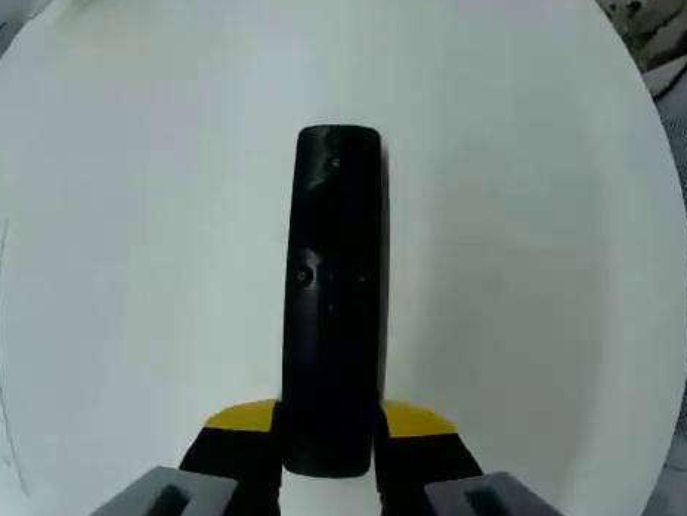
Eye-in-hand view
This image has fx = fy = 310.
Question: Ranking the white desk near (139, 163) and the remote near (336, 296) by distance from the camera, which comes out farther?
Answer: The white desk is deeper.

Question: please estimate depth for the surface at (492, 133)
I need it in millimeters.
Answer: Close to 144 millimeters.

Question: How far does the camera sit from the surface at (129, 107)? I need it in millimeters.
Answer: 164 millimeters from the camera.

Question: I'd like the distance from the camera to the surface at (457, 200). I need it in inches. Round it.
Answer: It's roughly 6 inches from the lens.

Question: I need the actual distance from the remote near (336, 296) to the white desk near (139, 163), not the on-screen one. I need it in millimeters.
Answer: approx 147 millimeters

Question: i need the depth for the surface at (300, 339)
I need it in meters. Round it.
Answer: 0.11 meters or so.

